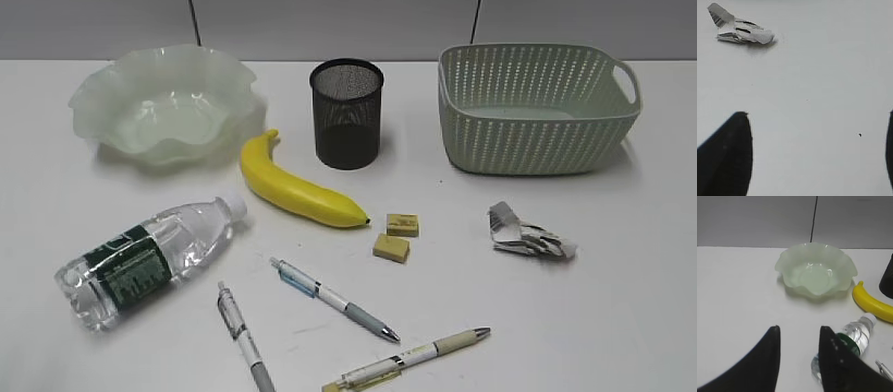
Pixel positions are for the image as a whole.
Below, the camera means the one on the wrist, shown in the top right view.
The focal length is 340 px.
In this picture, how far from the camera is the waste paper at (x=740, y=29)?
around 44.1 centimetres
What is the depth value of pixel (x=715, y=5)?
around 47.6 centimetres
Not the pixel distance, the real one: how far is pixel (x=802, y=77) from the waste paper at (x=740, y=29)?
around 10.8 centimetres
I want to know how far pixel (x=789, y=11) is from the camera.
around 47.1 centimetres
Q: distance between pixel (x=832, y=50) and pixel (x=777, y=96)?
around 9.4 centimetres
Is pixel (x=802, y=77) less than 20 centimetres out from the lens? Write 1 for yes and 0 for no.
0
